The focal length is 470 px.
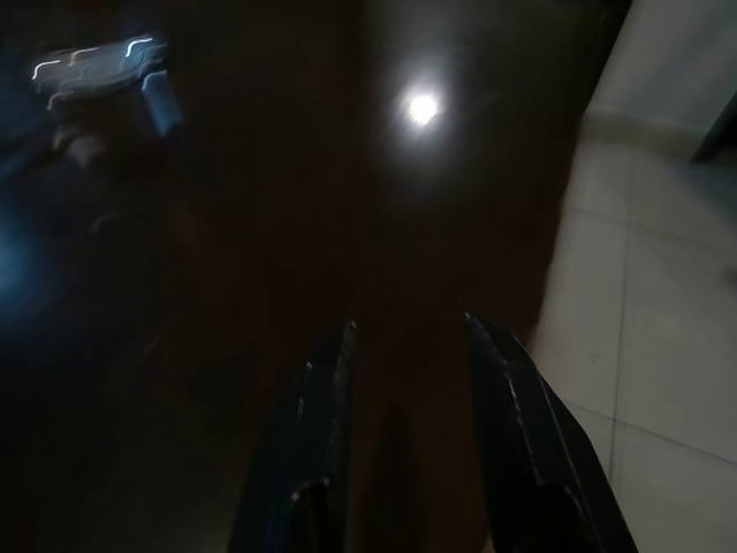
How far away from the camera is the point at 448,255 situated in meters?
0.204

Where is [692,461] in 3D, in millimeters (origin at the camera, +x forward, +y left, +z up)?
(834, -549, -316)

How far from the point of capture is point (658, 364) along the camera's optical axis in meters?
0.936

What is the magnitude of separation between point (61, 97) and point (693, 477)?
39.91 inches

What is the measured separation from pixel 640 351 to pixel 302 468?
104.0 cm

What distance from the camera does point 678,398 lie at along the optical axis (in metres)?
0.898

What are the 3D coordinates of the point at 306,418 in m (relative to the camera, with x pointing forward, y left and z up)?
(0.076, 0.011, -0.022)

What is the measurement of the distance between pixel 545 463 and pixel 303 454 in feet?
0.113

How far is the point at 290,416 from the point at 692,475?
0.980 meters

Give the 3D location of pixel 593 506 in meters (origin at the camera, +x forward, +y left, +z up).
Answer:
(0.067, -0.030, -0.032)

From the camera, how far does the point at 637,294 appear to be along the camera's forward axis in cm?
103.5

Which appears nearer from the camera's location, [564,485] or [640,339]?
[564,485]

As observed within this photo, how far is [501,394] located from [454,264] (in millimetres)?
120

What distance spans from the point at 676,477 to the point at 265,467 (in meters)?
0.968

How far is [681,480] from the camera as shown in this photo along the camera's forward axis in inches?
32.14

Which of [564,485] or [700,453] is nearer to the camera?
[564,485]

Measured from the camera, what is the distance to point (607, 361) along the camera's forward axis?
3.079ft

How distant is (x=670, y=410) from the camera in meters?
0.883

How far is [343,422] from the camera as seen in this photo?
76 mm

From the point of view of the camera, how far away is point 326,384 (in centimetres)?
8.2
